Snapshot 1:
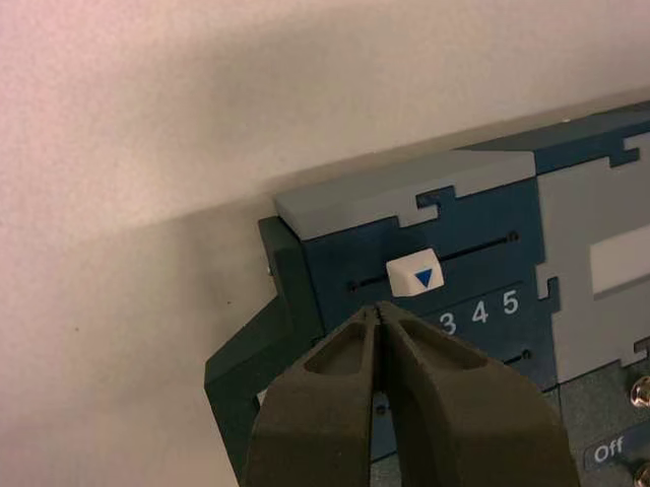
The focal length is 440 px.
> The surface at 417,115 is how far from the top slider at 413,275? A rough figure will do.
127 millimetres
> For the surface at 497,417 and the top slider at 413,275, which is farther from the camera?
The more distant is the top slider at 413,275.
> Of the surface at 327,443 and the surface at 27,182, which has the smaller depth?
Looks like the surface at 327,443.
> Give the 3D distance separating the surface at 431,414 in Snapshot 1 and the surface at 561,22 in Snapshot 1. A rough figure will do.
Just about 268 millimetres.
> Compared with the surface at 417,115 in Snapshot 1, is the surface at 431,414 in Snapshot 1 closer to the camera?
Yes
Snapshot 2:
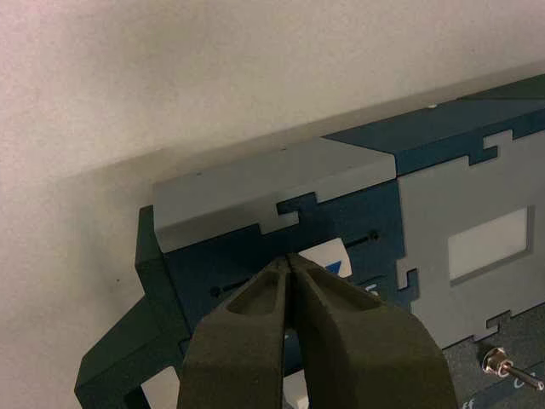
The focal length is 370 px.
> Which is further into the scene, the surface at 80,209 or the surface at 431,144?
The surface at 80,209.
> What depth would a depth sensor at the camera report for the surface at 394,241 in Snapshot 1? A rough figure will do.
It's 165 millimetres away.
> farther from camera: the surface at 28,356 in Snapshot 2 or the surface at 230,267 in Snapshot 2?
Farther: the surface at 28,356 in Snapshot 2
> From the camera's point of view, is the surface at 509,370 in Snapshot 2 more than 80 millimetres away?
Yes
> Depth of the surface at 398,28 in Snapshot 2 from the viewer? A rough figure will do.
I'd estimate 229 millimetres.
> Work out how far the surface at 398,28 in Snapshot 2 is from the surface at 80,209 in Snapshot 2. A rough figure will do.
Roughly 216 millimetres.
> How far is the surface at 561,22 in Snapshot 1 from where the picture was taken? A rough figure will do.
About 254 millimetres.
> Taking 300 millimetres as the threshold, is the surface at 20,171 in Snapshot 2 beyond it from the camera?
No
